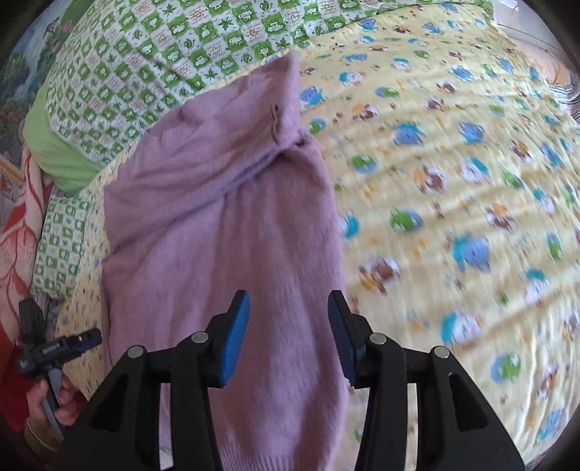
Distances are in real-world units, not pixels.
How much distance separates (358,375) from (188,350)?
6.1 cm

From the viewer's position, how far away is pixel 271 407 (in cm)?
13.7

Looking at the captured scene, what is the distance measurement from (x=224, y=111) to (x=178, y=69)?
20.3 centimetres

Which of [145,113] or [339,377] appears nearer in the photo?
[339,377]

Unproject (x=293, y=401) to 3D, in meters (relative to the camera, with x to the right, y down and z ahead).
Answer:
(0.004, 0.122, 0.135)

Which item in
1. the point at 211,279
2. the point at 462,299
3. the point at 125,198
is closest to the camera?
the point at 462,299

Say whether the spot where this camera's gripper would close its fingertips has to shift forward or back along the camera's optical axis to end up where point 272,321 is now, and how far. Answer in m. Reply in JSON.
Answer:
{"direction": "forward", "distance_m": 0.043}

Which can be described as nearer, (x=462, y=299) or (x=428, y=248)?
(x=462, y=299)

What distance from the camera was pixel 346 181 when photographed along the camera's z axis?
0.688 ft

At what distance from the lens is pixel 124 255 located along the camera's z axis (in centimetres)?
33.8

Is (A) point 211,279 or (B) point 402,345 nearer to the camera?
(B) point 402,345

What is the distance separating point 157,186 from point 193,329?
0.774ft

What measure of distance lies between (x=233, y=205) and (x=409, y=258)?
20.2 centimetres

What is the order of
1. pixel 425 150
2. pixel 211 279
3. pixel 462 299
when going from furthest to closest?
pixel 211 279, pixel 425 150, pixel 462 299

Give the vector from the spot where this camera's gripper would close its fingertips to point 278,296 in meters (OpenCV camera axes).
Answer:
(-0.009, 0.011, 0.050)

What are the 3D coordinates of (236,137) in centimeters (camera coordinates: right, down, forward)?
(-7.4, -14.6, 29.0)

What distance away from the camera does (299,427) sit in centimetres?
12.6

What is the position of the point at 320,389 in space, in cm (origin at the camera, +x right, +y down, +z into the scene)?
(2.4, 11.1, 13.6)

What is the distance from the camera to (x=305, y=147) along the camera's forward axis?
231 millimetres

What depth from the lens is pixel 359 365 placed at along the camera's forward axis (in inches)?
2.65

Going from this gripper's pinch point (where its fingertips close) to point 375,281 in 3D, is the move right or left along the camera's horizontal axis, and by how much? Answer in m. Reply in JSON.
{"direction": "right", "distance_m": 0.066}

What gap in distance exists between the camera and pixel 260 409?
13.9 cm

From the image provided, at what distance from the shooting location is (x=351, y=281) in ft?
0.553

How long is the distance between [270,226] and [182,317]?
0.510ft

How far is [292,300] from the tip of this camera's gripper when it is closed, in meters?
0.046

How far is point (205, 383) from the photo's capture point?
0.060 meters

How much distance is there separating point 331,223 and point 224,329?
0.138m
